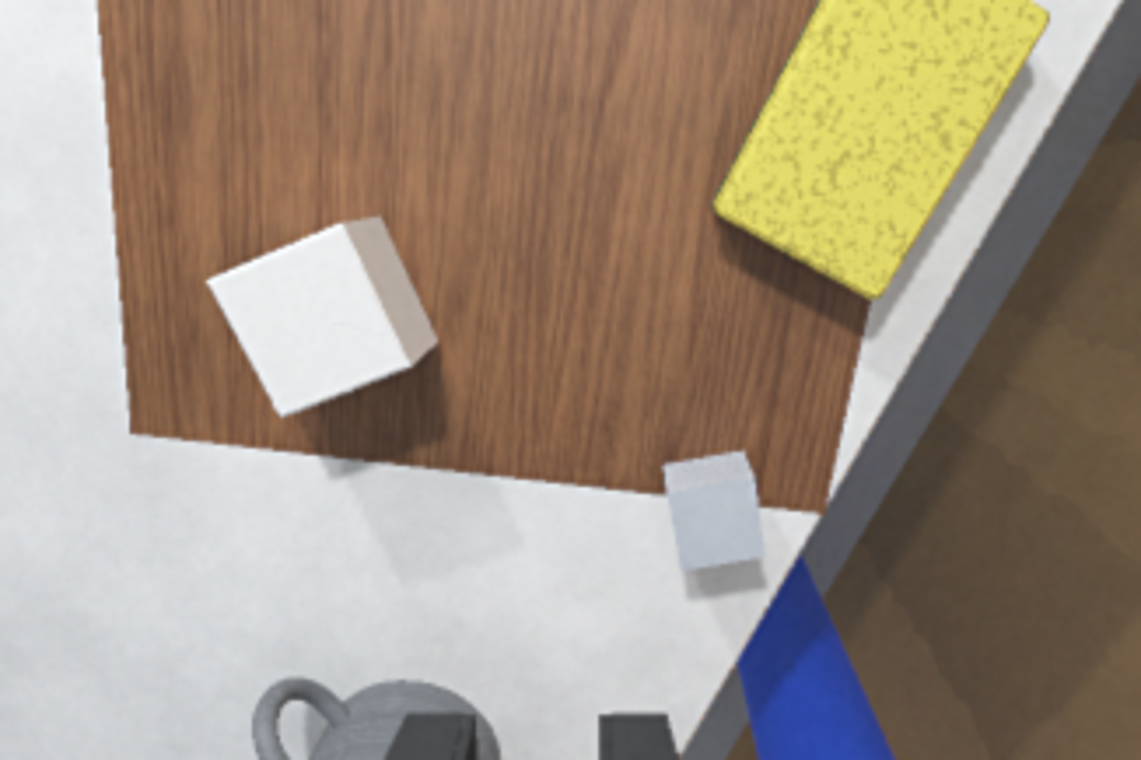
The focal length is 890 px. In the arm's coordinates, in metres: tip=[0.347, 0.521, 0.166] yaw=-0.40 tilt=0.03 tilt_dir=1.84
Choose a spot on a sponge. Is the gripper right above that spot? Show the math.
Sponge: at (880, 103)
Spot straight below the gripper: (593, 384)
Offset right in the picture ≈ 0.100 m
Offset up in the picture ≈ 0.106 m
Picture right, in the arm's axes = (cos(yaw), sin(yaw)) = (cos(-0.40), sin(-0.40)) = (0.921, -0.389)
Picture up, in the arm's axes = (-sin(yaw), cos(yaw)) = (0.389, 0.921)
Move = offset right × picture right + offset up × picture up = 0.100 × (0.921, -0.389) + 0.106 × (0.389, 0.921) = (0.133, 0.059) m
New position = tip + move = (0.347, 0.521) + (0.133, 0.059) = (0.480, 0.580) m
Length of the move = √(0.133² + 0.059²) = 0.145 m
Lined up (within 0.02 m)? 0.145 ≥ 0.02, so no
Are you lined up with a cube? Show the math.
Cube: at (715, 509)
Spot straight below the gripper: (593, 384)
Offset right in the picture ≈ 0.049 m
Offset up in the picture ≈ -0.042 m
Picture right, in the arm's axes = (cos(yaw), sin(yaw)) = (cos(-0.40), sin(-0.40)) = (0.921, -0.389)
Picture up, in the arm's axes = (-sin(yaw), cos(yaw)) = (0.389, 0.921)
Move = offset right × picture right + offset up × picture up = 0.049 × (0.921, -0.389) + (-0.042) × (0.389, 0.921) = (0.029, -0.058) m
New position = tip + move = (0.347, 0.521) + (0.029, -0.058) = (0.376, 0.463) m
Length of the move = √(0.029² + (-0.058)²) = 0.065 m
Lined up (within 0.02 m)? 0.065 ≥ 0.02, so no
